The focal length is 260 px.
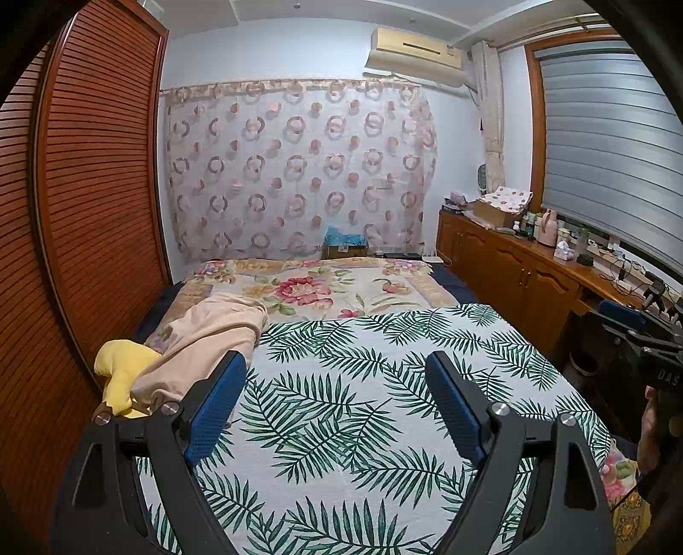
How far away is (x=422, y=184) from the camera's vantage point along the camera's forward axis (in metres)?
2.073

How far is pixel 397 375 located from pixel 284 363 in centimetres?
18.1

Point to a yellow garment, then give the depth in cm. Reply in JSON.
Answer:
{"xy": [122, 376], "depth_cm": 37.6}

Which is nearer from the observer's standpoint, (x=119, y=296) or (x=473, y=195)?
(x=119, y=296)

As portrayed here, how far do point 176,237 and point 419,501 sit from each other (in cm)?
240.6

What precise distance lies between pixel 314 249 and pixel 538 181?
195.2cm

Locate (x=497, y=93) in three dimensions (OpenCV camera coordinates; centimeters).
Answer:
(136.8, -162.8, 144.1)

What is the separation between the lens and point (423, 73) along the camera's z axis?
5.201 feet

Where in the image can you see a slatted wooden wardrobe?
[86, 192]

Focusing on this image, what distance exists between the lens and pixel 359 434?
0.972 ft

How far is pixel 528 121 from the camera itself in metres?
1.332

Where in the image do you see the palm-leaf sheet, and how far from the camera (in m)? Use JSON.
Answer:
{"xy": [363, 406], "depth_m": 0.339}

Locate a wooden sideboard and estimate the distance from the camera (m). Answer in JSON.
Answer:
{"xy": [534, 273], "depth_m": 1.222}

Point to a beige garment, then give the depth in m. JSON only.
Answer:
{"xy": [214, 337], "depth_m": 0.392}

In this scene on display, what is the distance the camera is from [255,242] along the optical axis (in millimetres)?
2110

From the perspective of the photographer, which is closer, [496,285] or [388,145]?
[496,285]

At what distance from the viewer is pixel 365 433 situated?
298mm

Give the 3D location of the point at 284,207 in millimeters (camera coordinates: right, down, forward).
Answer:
(-405, -638, 2033)

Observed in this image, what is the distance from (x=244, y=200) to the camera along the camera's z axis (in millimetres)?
1956

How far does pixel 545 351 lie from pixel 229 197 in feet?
8.115

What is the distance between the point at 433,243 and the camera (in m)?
2.320

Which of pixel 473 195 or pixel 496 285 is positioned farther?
pixel 473 195

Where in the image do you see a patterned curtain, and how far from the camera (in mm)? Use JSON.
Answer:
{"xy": [299, 171], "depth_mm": 1934}
